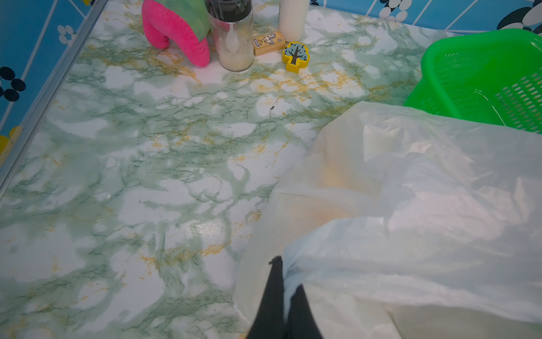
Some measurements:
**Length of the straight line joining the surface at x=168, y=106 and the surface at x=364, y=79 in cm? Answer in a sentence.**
The vector from the surface at x=168, y=106 to the surface at x=364, y=79 has a length of 35.1 cm.

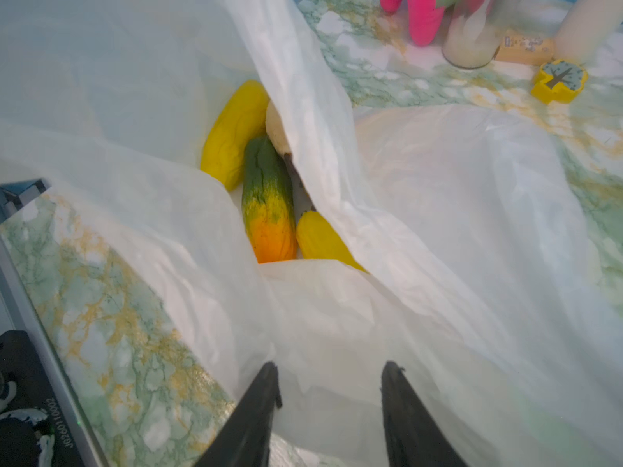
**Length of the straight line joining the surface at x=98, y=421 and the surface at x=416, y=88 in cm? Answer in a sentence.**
The vector from the surface at x=98, y=421 to the surface at x=416, y=88 has a length of 45.4 cm.

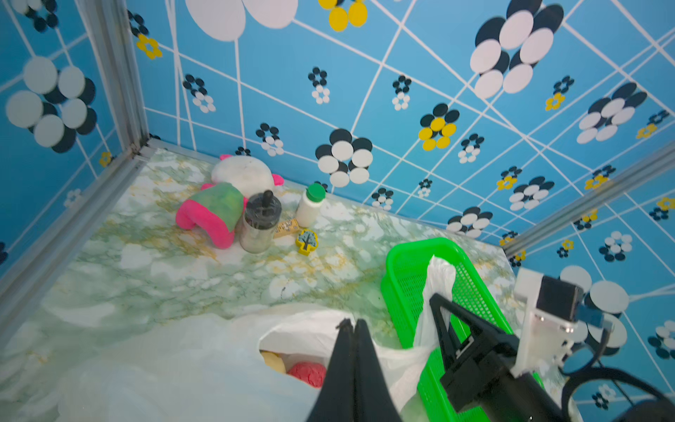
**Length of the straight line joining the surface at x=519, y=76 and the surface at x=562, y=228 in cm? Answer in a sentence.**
The vector from the surface at x=519, y=76 to the surface at x=562, y=228 has a length of 57.9 cm.

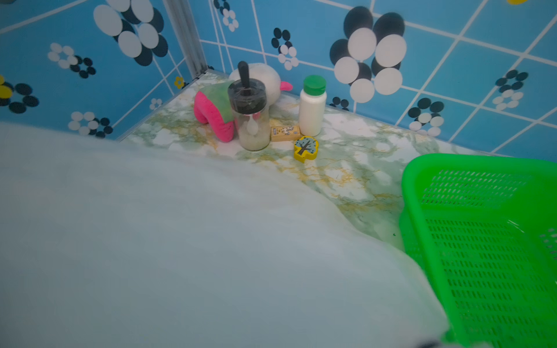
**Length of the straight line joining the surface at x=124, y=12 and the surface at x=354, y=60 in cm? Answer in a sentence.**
The vector from the surface at x=124, y=12 to the surface at x=354, y=60 has a length of 48.8 cm.

